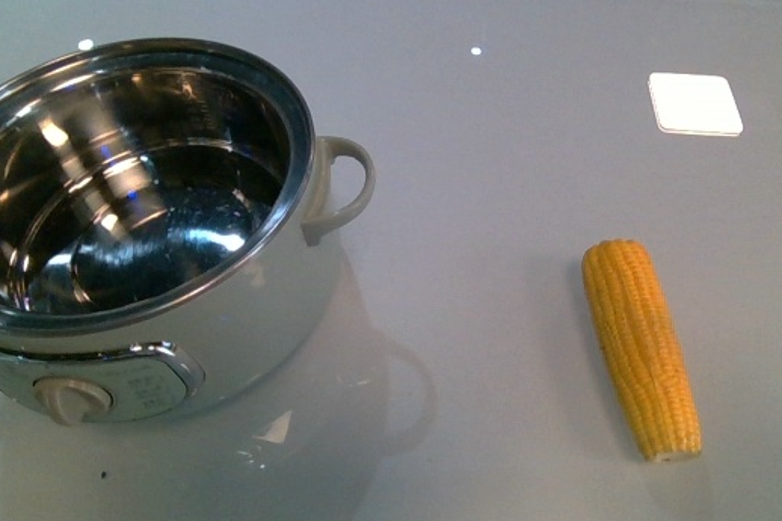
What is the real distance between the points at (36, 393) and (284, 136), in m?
0.204
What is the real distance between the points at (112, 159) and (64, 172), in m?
0.041
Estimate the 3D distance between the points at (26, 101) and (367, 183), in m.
0.248
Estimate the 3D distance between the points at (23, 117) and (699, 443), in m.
0.497
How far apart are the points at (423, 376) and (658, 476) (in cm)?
16.9
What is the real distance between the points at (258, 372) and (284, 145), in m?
0.154
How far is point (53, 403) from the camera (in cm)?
30.7
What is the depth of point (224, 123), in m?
0.437
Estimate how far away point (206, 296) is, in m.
0.305
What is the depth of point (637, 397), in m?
0.380
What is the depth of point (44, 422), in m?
0.317
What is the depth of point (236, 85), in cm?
43.3
